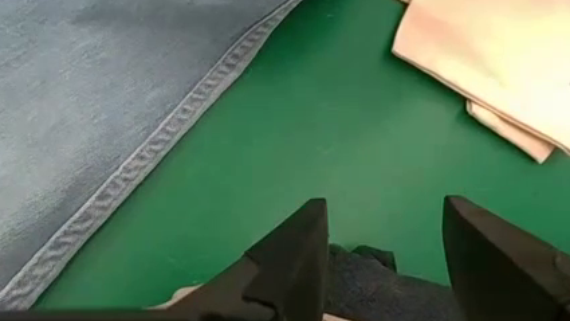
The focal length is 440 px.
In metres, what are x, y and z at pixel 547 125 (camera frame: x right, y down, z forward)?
(0.206, -0.027, 0.317)

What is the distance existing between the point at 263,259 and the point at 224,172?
0.21 m

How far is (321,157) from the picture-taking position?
29.5 centimetres

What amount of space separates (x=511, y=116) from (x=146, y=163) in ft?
0.85

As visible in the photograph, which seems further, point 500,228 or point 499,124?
point 499,124

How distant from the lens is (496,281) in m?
0.07

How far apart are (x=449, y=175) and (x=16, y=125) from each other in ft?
0.91

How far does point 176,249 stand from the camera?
26.1 centimetres

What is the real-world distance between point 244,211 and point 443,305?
0.421 ft

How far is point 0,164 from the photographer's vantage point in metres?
0.25

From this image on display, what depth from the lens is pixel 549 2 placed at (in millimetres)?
343

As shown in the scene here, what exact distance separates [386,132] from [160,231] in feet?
0.54

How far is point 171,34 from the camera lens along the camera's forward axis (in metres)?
0.29

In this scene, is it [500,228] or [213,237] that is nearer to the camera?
[500,228]

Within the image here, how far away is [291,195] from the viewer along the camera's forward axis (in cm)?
28.4

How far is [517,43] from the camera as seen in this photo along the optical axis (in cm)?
32.9

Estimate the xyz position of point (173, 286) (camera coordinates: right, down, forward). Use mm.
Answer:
(-62, 71, 256)

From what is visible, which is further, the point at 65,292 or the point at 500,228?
the point at 65,292

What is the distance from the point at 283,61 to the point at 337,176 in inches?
3.48

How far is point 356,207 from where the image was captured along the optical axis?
0.29 m

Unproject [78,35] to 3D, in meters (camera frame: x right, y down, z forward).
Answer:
(-0.126, -0.077, 0.281)
